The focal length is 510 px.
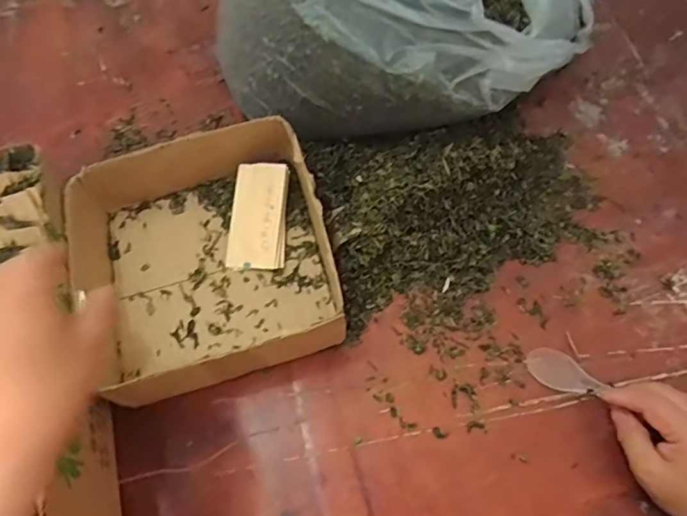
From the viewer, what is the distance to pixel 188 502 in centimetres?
42.9

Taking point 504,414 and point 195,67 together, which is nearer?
point 504,414

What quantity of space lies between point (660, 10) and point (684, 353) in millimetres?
480

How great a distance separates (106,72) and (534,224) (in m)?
0.566

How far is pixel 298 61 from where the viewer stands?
0.504 m

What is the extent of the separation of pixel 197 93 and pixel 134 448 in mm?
421

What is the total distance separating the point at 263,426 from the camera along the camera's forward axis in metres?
0.449

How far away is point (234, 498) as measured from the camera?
0.432 meters

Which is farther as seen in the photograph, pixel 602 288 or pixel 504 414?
pixel 602 288

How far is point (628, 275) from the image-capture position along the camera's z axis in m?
0.517

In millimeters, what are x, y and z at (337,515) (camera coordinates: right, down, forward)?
(-5, 214, 422)

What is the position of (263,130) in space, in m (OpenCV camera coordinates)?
(-0.082, -0.130, 0.518)

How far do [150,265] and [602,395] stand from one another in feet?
1.465

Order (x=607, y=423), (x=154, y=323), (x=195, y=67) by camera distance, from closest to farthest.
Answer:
1. (x=607, y=423)
2. (x=154, y=323)
3. (x=195, y=67)

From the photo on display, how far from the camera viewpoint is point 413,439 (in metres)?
0.448

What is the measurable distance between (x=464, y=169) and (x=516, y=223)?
8.4 centimetres

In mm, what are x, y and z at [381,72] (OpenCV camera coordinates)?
(36, -173, 473)

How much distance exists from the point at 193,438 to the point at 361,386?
0.155 metres

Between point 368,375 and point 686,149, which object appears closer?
point 368,375

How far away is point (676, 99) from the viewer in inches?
24.46

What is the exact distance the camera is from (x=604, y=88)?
0.636 m

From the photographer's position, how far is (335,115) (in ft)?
1.746

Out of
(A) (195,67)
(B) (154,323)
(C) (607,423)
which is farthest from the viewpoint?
(A) (195,67)
